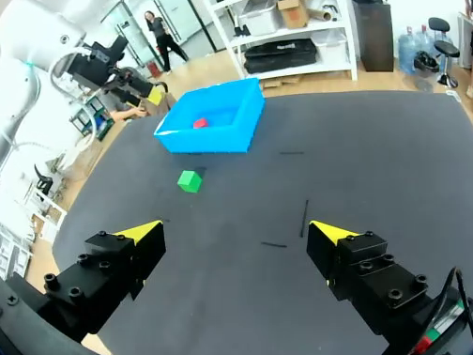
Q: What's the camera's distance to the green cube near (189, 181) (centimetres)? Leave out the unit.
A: 35.6
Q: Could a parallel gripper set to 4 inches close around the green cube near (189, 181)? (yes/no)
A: yes
